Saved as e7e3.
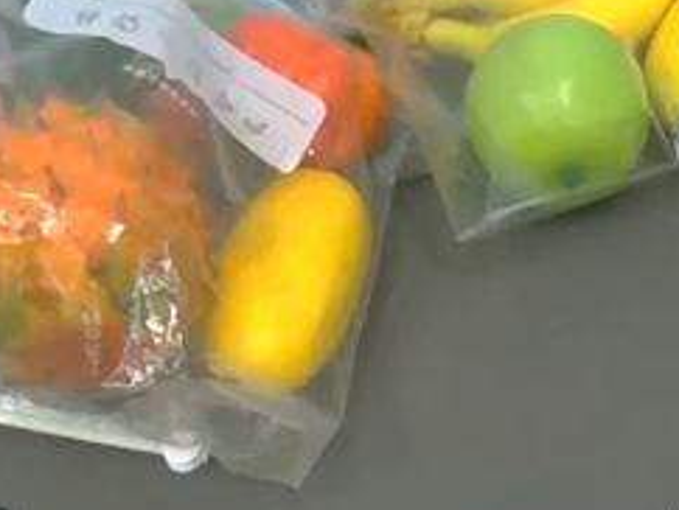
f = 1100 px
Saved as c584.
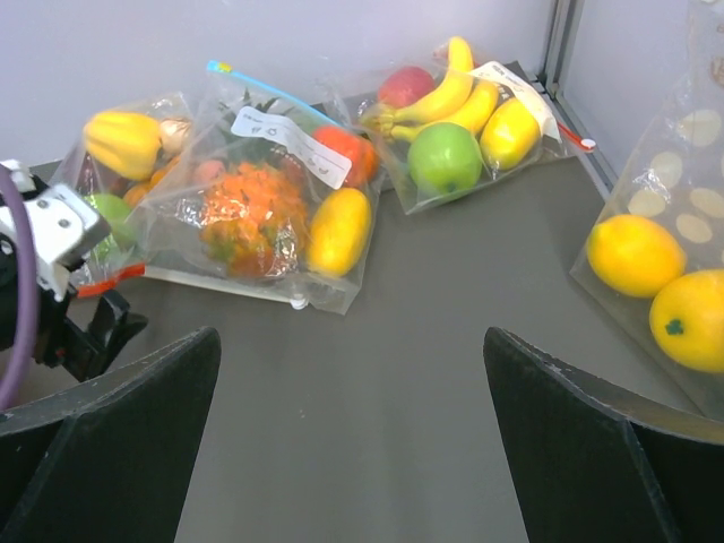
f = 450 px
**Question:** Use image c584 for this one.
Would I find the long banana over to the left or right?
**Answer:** right

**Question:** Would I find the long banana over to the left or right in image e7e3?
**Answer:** right

